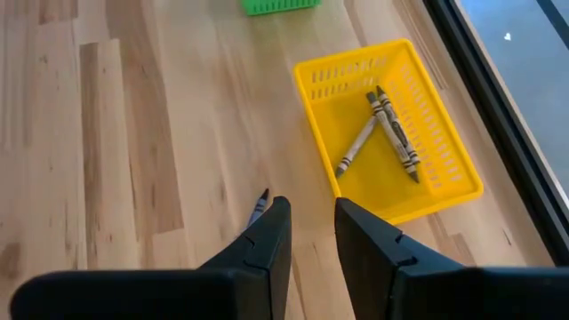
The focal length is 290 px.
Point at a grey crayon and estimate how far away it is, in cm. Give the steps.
Pixel: (410, 167)
Opposite edges: (368, 92), (418, 182)
Apparent span = sqrt((418 - 368)^2 + (182 - 92)^2) = 103 px
Real span ≈ 10.0 cm
Distance from the camera = focal length * real span / apparent span = 290 * 10.0 / 103 = 28.2 cm
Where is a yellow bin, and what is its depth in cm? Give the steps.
Pixel: (336, 76)
Opposite edges: (360, 49), (417, 217)
Apparent span = sqrt((417 - 360)^2 + (217 - 49)^2) = 177 px
Real span ≈ 15.2 cm
Distance from the camera = focal length * real span / apparent span = 290 * 15.2 / 177 = 24.9 cm
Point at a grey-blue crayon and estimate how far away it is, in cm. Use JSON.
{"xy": [260, 204], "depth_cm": 26.9}
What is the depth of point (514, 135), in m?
0.285
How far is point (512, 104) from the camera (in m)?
0.295
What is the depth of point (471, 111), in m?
0.306
